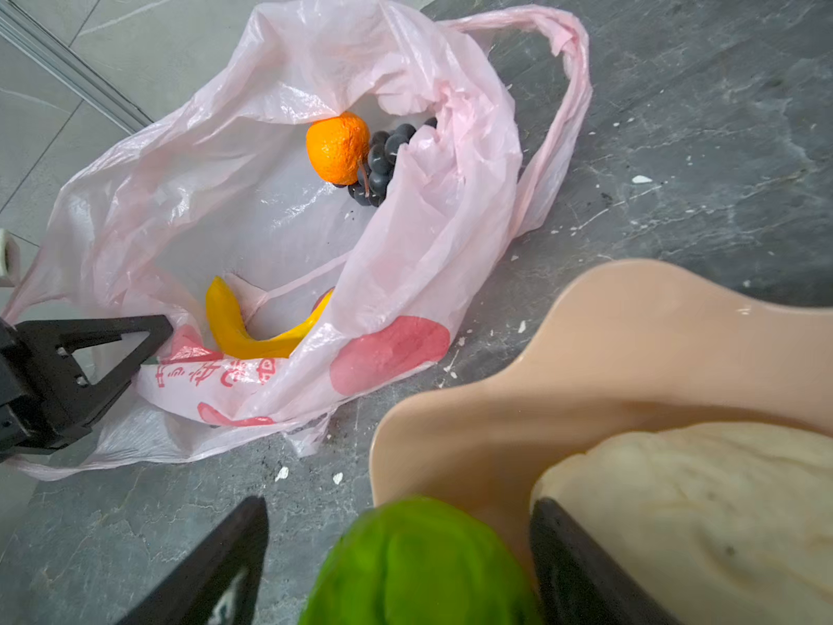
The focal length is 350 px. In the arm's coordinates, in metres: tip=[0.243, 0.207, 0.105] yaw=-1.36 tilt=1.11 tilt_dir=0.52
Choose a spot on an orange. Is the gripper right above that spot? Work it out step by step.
Orange: at (336, 135)
Going straight down, the gripper lands at: (484, 523)
Offset right in the picture ≈ -0.066 m
Offset up in the picture ≈ 0.242 m
Picture right, in the arm's axes = (cos(yaw), sin(yaw)) = (cos(-1.36), sin(-1.36)) = (0.209, -0.978)
Picture up, in the arm's axes = (-sin(yaw), cos(yaw)) = (0.978, 0.209)
Move = offset right × picture right + offset up × picture up = -0.066 × (0.209, -0.978) + 0.242 × (0.978, 0.209) = (0.223, 0.115) m
New position = tip + move = (0.243, 0.207) + (0.223, 0.115) = (0.466, 0.322) m
Length of the move = √(0.223² + 0.115²) = 0.251 m
Lined up (within 0.02 m)? 0.251 ≥ 0.02, so no
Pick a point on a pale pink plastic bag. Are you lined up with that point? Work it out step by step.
Pale pink plastic bag: at (204, 198)
Going straight down, the gripper lands at: (484, 523)
Offset right in the picture ≈ -0.205 m
Offset up in the picture ≈ 0.244 m
Picture right, in the arm's axes = (cos(yaw), sin(yaw)) = (cos(-1.36), sin(-1.36)) = (0.209, -0.978)
Picture up, in the arm's axes = (-sin(yaw), cos(yaw)) = (0.978, 0.209)
Move = offset right × picture right + offset up × picture up = -0.205 × (0.209, -0.978) + 0.244 × (0.978, 0.209) = (0.196, 0.251) m
New position = tip + move = (0.243, 0.207) + (0.196, 0.251) = (0.439, 0.458) m
Length of the move = √(0.196² + 0.251²) = 0.318 m
Lined up (within 0.02 m)? 0.318 ≥ 0.02, so no
